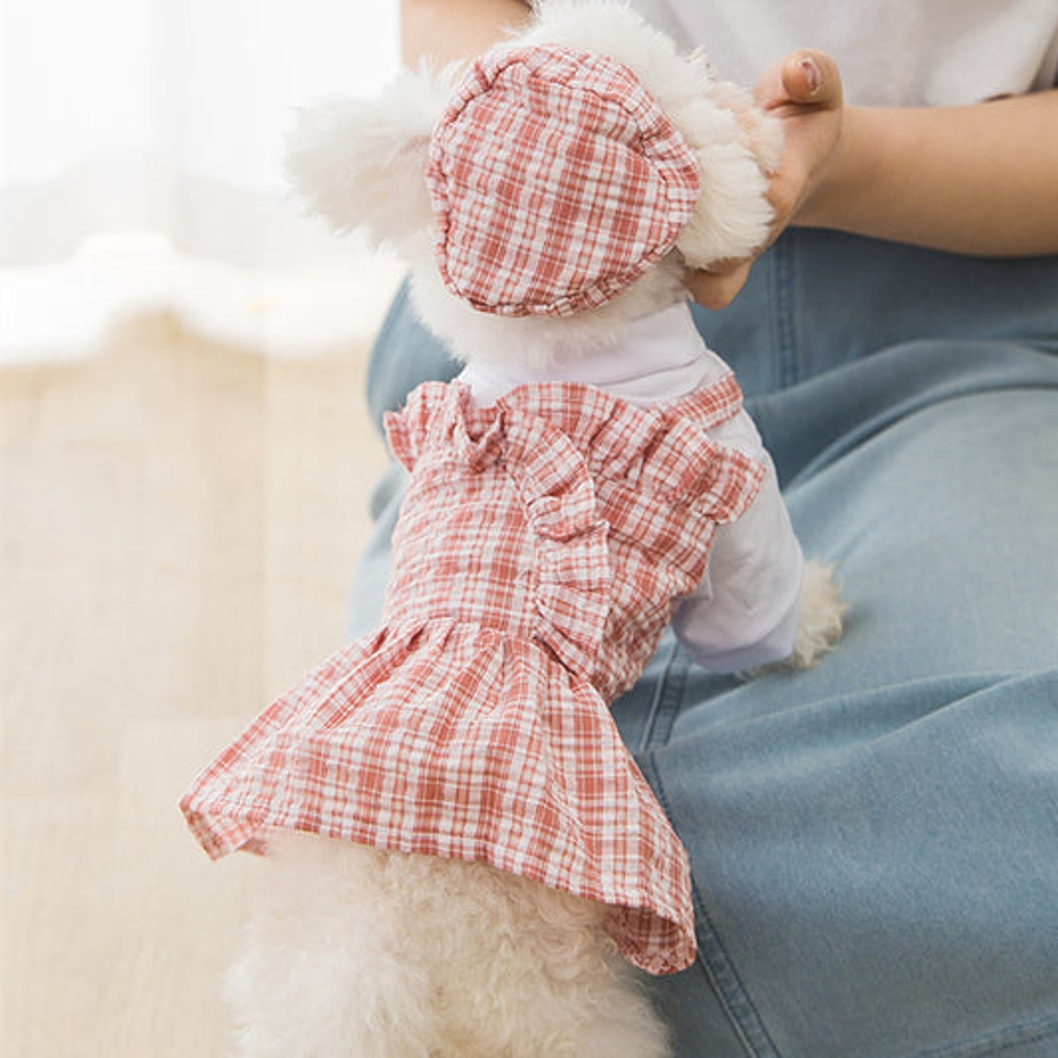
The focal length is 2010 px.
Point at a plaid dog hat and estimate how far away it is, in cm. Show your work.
Position in the image: (554, 183)
Edge pixels: (481, 310), (620, 64)
Size in the image = sqrt((620 - 481)**2 + (310 - 64)**2) = 283 px
Physical size ~ 11.5 cm
Depth = focal length * physical size / size in the image = 2010 * 11.5 / 283 = 81.7 cm
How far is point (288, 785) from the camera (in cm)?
76.3
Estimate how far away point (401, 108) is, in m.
0.824
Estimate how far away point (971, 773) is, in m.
0.836
